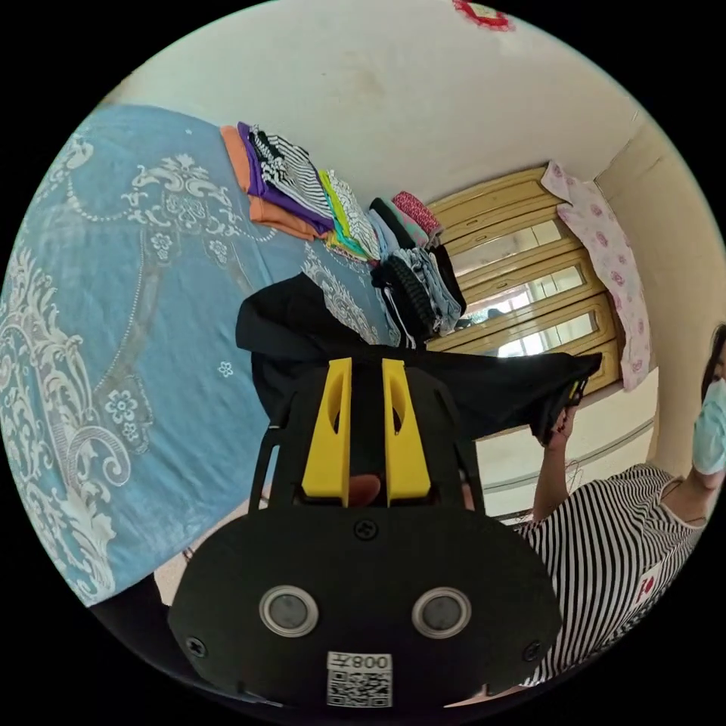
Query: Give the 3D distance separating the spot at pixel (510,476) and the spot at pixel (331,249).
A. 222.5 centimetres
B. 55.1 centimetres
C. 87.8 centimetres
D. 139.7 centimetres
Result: A. 222.5 centimetres
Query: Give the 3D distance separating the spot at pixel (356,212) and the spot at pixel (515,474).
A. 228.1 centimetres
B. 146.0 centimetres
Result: A. 228.1 centimetres
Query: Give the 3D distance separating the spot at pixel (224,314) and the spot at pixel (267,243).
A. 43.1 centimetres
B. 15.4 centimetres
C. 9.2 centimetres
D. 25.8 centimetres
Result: D. 25.8 centimetres
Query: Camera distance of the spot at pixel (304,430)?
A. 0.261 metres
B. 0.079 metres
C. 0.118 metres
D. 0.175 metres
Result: B. 0.079 metres
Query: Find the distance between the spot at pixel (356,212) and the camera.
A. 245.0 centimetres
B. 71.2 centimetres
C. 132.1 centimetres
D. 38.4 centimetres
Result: B. 71.2 centimetres
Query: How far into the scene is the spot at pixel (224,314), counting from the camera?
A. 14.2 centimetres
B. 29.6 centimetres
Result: B. 29.6 centimetres
